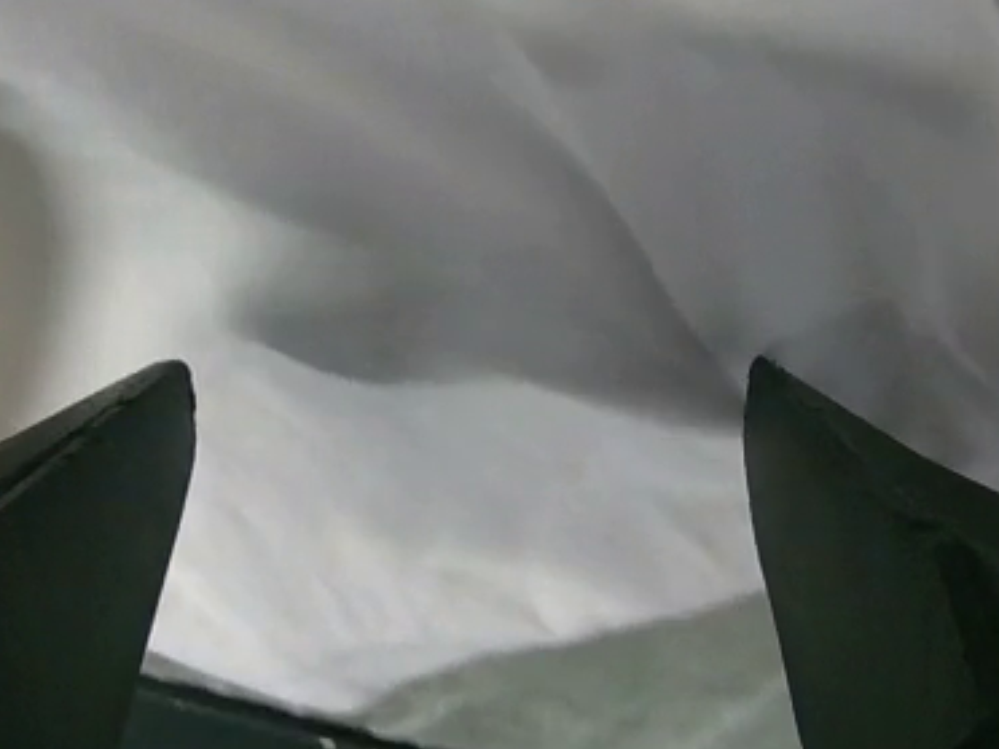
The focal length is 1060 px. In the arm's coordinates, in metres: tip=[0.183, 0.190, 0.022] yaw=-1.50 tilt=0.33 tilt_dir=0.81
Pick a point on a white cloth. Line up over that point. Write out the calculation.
White cloth: pixel (460, 36)
Where the gripper would land: (485, 338)
Offset right in the image ≈ -0.002 m
Offset up in the image ≈ 0.049 m
Image right, in the arm's axes = (cos(yaw), sin(yaw)) = (cos(-1.50), sin(-1.50)) = (0.071, -0.997)
Image up, in the arm's axes = (-sin(yaw), cos(yaw)) = (0.997, 0.071)
Move = offset right × image right + offset up × image up = -0.002 × (0.071, -0.997) + 0.049 × (0.997, 0.071) = (0.049, 0.005) m
Goal = tip + move = (0.183, 0.190) + (0.049, 0.005) = (0.232, 0.195) m
Distance to move = √(0.049² + 0.005²) = 0.049 m
Lined up before moving (within 0.02 m)? 0.049 ≥ 0.02, so no
